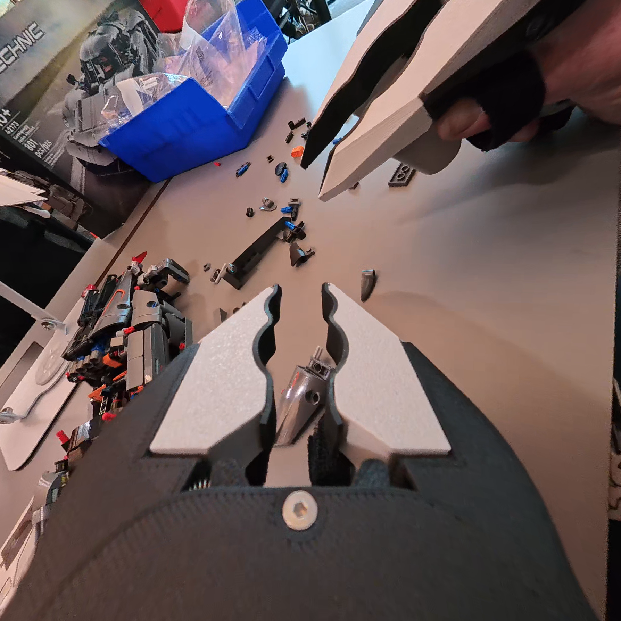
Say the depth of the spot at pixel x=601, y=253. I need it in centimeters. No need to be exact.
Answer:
Approx. 14 centimeters.
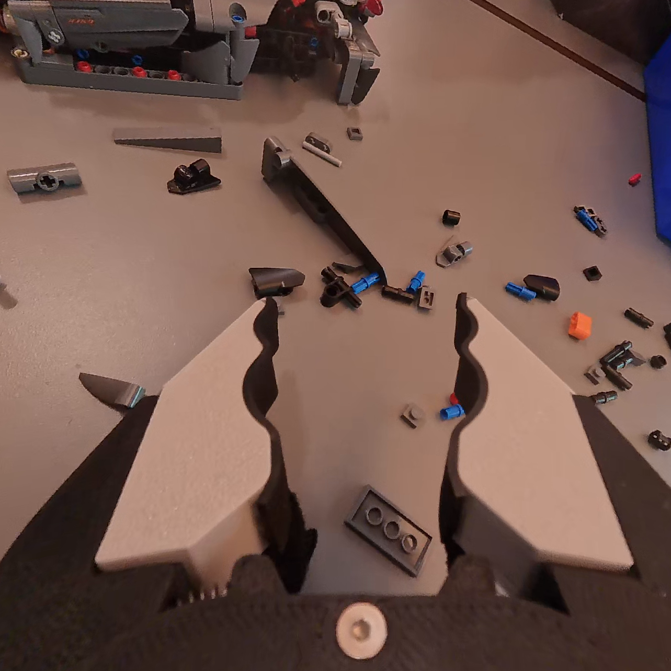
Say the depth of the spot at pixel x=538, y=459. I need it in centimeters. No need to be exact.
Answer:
Approx. 7 centimeters.
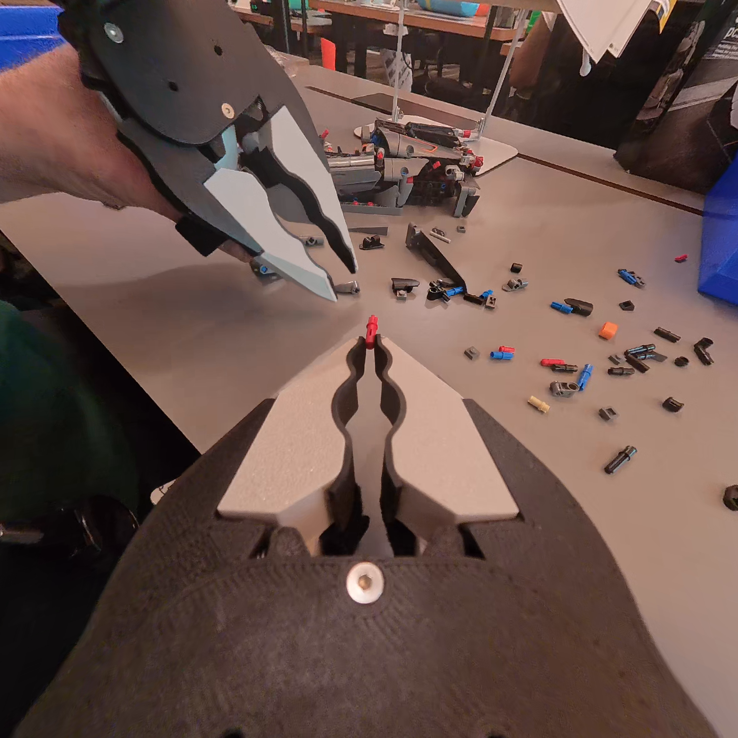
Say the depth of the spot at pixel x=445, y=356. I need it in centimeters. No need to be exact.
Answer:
Approx. 22 centimeters.
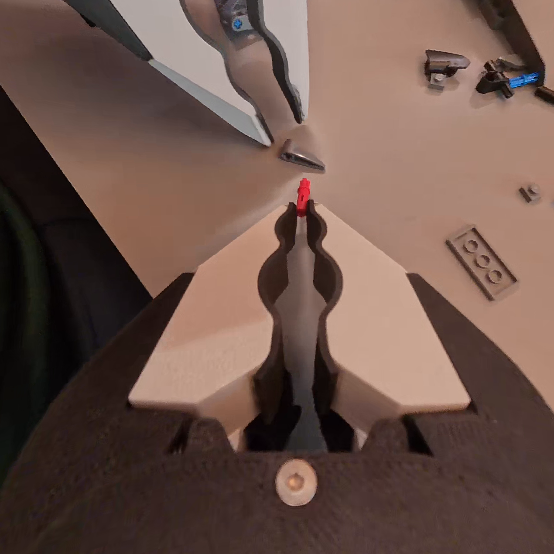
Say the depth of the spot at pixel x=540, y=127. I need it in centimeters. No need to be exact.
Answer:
Approx. 17 centimeters.
